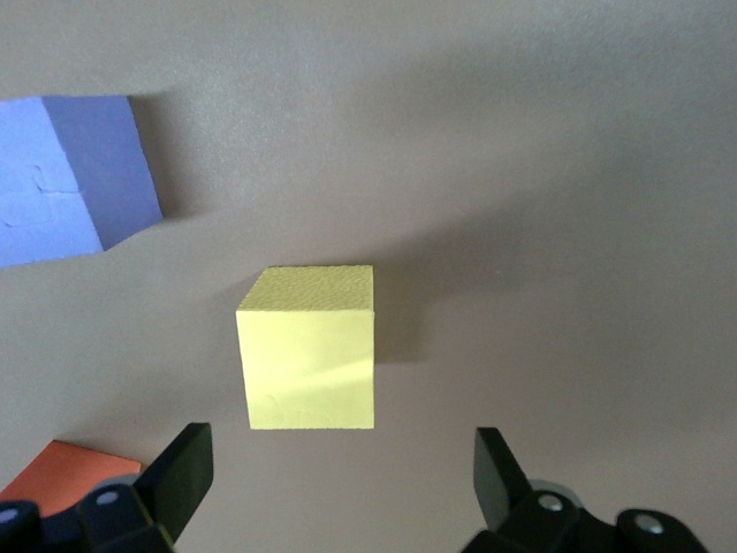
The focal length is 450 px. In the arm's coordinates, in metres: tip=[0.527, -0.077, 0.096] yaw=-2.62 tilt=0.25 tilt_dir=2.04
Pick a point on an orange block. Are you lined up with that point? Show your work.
Orange block: at (69, 472)
Spot straight below the gripper: (350, 385)
Offset right in the picture ≈ -0.182 m
Offset up in the picture ≈ -0.087 m
Picture right, in the arm's axes = (cos(yaw), sin(yaw)) = (cos(-2.62), sin(-2.62)) = (-0.867, -0.498)
Picture up, in the arm's axes = (-sin(yaw), cos(yaw)) = (0.498, -0.867)
Move = offset right · picture right + offset up · picture up = -0.182 · (-0.867, -0.498) + (-0.087) · (0.498, -0.867) = (0.114, 0.166) m
Target = tip + move = (0.527, -0.077) + (0.114, 0.166) = (0.641, 0.089) m
Distance to move = √(0.114² + 0.166²) = 0.201 m
Lined up (within 0.02 m)? 0.201 ≥ 0.02, so no
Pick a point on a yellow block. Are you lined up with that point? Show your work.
Yellow block: at (309, 351)
Spot straight below the gripper: (350, 385)
Offset right in the picture ≈ -0.018 m
Offset up in the picture ≈ 0.017 m
Picture right, in the arm's axes = (cos(yaw), sin(yaw)) = (cos(-2.62), sin(-2.62)) = (-0.867, -0.498)
Picture up, in the arm's axes = (-sin(yaw), cos(yaw)) = (0.498, -0.867)
Move = offset right · picture right + offset up · picture up = -0.018 · (-0.867, -0.498) + 0.017 · (0.498, -0.867) = (0.024, -0.006) m
Target = tip + move = (0.527, -0.077) + (0.024, -0.006) = (0.551, -0.083) m
Distance to move = √(0.024² + (-0.006)²) = 0.025 m
Lined up (within 0.02 m)? 0.025 ≥ 0.02, so no
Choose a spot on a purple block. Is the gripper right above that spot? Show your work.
Purple block: at (75, 177)
Spot straight below the gripper: (350, 385)
Offset right in the picture ≈ -0.104 m
Offset up in the picture ≈ 0.096 m
Picture right, in the arm's axes = (cos(yaw), sin(yaw)) = (cos(-2.62), sin(-2.62)) = (-0.867, -0.498)
Picture up, in the arm's axes = (-sin(yaw), cos(yaw)) = (0.498, -0.867)
Move = offset right · picture right + offset up · picture up = -0.104 · (-0.867, -0.498) + 0.096 · (0.498, -0.867) = (0.138, -0.031) m
Target = tip + move = (0.527, -0.077) + (0.138, -0.031) = (0.665, -0.108) m
Distance to move = √(0.138² + (-0.031)²) = 0.141 m
Lined up (within 0.02 m)? 0.141 ≥ 0.02, so no
